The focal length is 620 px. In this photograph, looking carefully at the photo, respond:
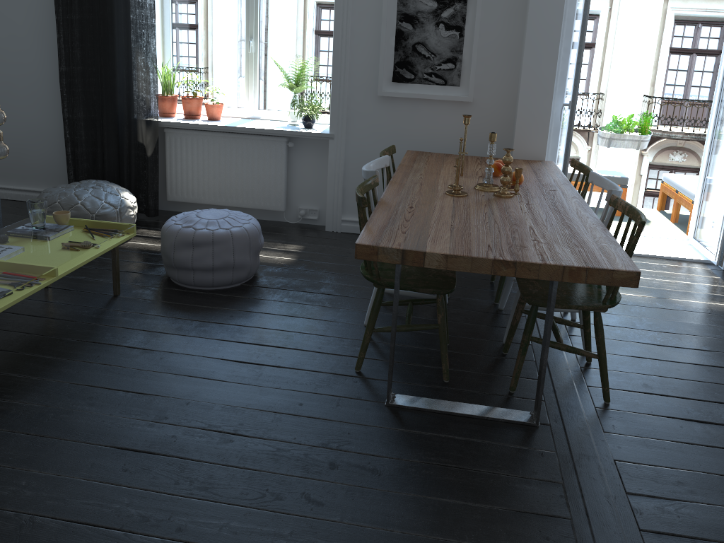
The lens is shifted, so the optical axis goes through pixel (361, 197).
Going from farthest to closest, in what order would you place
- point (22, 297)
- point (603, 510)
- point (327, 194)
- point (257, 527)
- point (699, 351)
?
1. point (327, 194)
2. point (699, 351)
3. point (22, 297)
4. point (603, 510)
5. point (257, 527)

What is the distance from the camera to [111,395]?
2.53m

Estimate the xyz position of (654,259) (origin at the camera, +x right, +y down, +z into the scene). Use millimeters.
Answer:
(2161, 462, 4602)

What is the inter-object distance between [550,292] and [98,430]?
177 cm

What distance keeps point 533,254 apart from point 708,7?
11520mm

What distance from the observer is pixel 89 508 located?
1.93 m

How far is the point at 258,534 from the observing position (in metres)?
1.86

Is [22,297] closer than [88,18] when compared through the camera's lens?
Yes

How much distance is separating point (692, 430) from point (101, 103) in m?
4.38

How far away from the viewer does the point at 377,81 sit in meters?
4.57

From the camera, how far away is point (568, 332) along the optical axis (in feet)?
10.9

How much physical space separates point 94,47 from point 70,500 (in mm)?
3622

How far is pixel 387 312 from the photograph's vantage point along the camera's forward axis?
11.3 feet

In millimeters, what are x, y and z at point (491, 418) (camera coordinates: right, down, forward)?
(520, 889, 2497)

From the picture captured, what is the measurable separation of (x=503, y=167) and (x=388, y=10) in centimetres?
181

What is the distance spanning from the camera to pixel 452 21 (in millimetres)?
4386

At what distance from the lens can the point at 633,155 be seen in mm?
12289

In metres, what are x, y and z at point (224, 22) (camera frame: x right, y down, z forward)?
(-1.13, -1.44, 5.14)

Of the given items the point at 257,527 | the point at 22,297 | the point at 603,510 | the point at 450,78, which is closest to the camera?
the point at 257,527

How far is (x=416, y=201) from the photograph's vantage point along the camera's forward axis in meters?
2.99

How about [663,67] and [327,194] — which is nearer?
[327,194]

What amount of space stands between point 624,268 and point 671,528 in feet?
2.73

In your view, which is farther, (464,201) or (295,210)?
(295,210)
